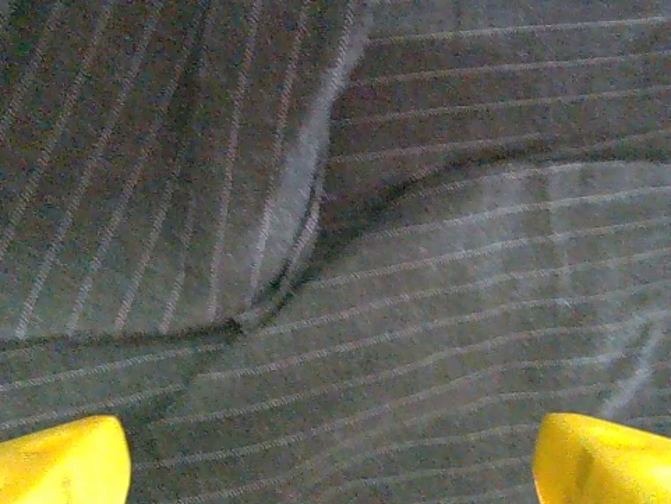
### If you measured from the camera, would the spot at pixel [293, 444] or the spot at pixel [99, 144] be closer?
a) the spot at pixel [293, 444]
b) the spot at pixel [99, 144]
b

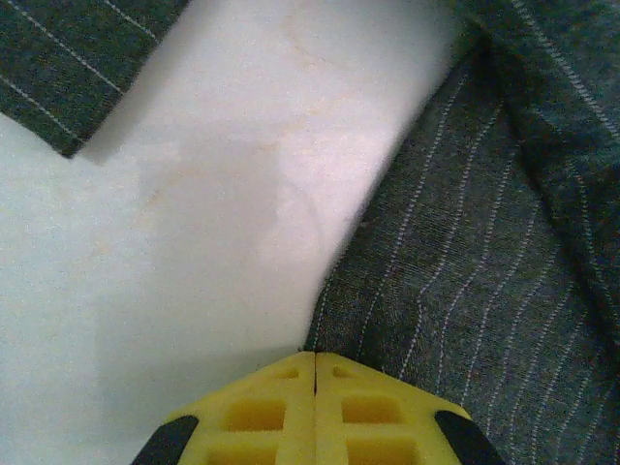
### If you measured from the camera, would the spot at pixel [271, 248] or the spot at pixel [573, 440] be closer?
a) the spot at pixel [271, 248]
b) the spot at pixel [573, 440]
a

